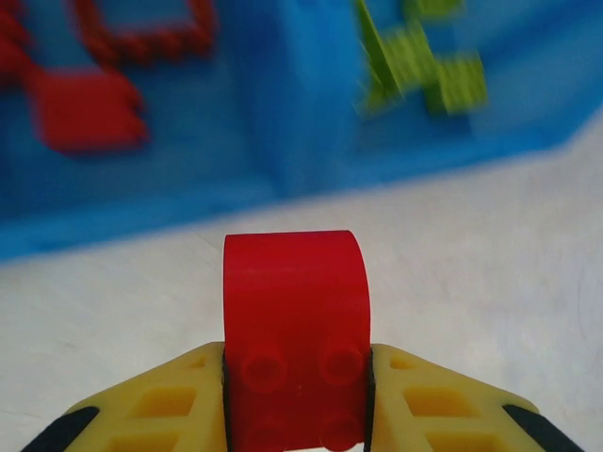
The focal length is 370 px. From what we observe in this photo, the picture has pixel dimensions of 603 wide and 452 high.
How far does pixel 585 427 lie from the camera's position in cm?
27.7

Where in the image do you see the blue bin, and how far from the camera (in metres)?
(142,221), 0.154 metres

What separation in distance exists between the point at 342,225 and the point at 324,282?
0.157 metres

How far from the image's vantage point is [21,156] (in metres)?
0.188

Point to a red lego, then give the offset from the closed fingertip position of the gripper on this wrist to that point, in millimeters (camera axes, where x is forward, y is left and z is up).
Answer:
[294, 312], offset (-14, 1, 17)

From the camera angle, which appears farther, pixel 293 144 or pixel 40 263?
pixel 40 263

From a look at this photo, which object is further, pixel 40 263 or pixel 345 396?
pixel 40 263

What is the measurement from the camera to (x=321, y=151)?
142 millimetres

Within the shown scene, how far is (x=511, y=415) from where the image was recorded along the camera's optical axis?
0.058 metres

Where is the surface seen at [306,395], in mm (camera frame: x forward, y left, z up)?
(79, -2, -36)

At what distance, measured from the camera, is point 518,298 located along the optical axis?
26.4 centimetres

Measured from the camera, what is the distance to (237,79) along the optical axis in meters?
0.214

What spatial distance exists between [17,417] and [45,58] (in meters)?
0.189

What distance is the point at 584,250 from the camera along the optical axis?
278mm

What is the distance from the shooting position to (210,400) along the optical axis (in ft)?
0.208

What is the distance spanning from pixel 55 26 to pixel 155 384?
0.209m

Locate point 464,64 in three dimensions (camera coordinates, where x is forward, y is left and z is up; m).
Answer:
(0.227, -0.104, 0.101)

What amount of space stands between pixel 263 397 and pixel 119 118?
14.7cm

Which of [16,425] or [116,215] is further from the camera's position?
[16,425]
